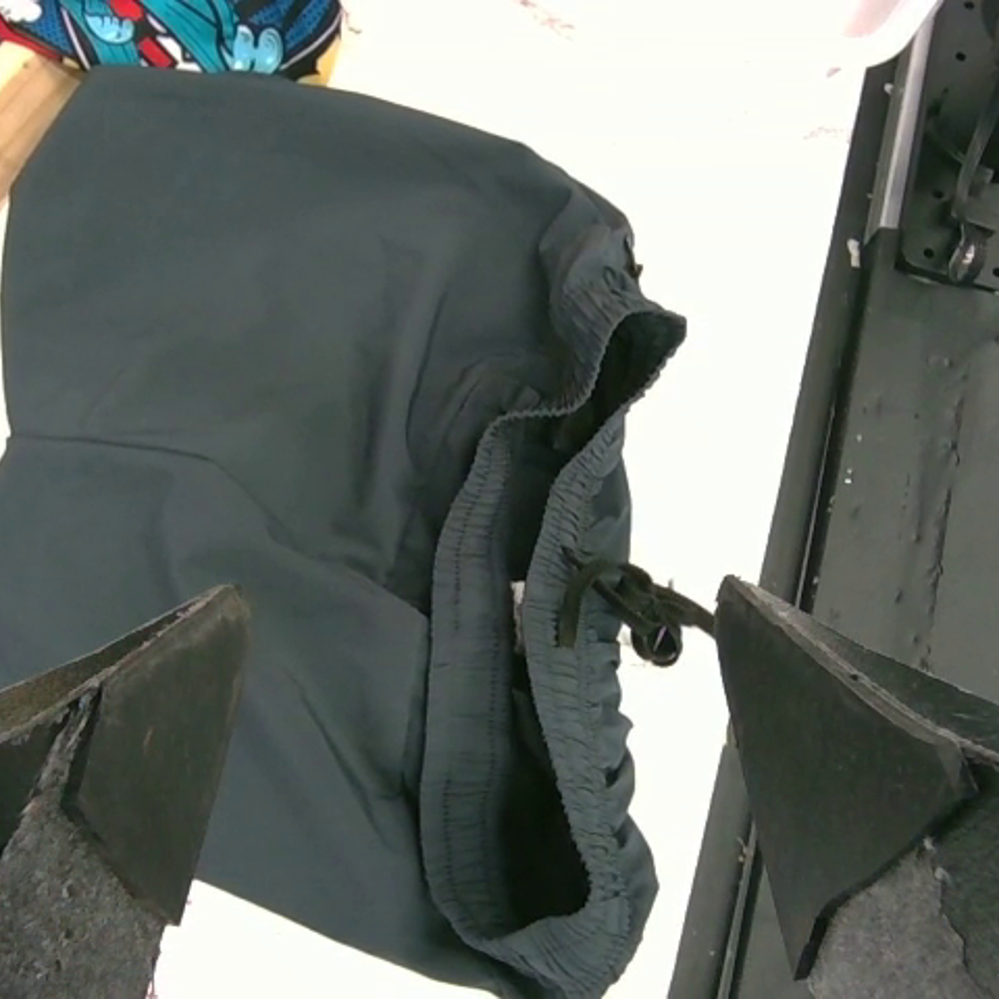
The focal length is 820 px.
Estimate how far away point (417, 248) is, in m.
0.43
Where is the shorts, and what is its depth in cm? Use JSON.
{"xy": [292, 375], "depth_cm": 41.3}
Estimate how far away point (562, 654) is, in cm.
36.6
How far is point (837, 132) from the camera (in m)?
0.49
